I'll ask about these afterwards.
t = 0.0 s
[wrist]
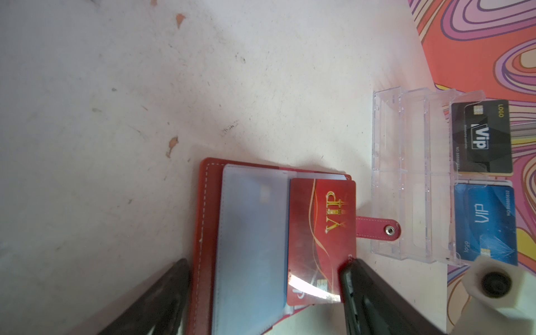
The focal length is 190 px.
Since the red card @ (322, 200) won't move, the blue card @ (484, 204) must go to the left in the image to meet it.
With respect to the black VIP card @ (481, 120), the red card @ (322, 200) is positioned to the left in the frame.
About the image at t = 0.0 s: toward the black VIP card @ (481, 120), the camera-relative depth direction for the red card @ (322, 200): farther
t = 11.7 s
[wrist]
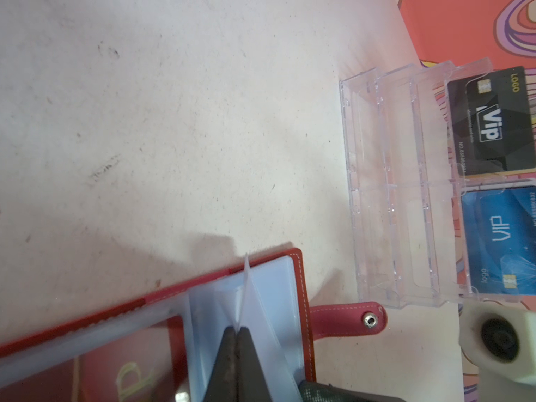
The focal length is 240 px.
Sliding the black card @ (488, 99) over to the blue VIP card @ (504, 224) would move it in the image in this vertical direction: down.
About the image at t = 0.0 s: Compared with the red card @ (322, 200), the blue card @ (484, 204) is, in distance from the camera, farther.
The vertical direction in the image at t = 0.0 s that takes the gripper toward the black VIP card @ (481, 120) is up.
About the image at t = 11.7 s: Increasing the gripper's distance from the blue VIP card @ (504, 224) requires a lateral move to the left.
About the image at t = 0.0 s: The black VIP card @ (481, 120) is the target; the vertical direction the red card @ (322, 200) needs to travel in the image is up.
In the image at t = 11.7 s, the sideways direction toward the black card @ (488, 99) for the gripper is right.
